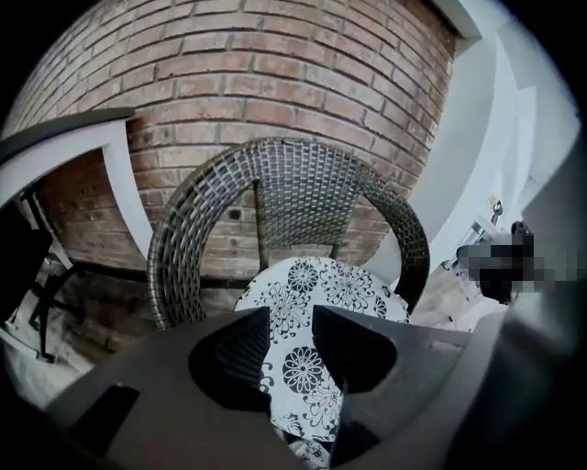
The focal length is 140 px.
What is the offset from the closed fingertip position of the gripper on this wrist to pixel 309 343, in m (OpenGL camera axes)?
(0.025, -0.151, -0.115)

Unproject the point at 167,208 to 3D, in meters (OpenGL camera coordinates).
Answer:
(-0.157, 0.035, -0.140)

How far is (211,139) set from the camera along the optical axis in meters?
0.283

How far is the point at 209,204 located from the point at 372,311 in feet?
1.358

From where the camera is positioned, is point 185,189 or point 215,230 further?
point 215,230

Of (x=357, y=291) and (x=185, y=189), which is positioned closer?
(x=185, y=189)

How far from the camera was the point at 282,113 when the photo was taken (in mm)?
277

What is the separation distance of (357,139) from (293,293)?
18.07 inches

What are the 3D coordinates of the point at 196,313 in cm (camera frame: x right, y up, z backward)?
(-14.2, -11.5, -16.8)

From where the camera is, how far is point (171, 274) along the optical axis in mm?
131

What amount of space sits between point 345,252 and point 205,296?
0.744 meters

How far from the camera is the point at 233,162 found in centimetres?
21.6

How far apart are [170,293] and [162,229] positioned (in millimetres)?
76

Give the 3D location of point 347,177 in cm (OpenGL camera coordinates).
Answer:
(14.7, 15.6, -34.1)

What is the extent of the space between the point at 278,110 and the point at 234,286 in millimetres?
745

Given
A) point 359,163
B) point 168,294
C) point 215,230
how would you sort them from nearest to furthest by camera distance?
point 168,294 → point 359,163 → point 215,230

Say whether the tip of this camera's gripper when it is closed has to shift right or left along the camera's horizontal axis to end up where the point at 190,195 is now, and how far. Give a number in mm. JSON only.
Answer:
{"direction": "left", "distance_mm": 149}

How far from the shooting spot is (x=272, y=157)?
265 millimetres

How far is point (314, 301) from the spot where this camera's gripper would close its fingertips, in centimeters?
22.2

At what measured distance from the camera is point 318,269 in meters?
0.384

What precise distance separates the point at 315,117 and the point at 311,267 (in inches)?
15.90

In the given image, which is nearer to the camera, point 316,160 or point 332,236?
point 316,160

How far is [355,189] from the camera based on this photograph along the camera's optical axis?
1.158ft

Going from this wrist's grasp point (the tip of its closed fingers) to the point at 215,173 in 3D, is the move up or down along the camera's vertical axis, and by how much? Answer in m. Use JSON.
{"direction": "up", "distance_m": 0.153}

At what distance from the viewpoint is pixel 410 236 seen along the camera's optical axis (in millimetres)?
315

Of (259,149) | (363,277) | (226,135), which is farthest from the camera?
(363,277)

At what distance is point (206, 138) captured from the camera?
278mm
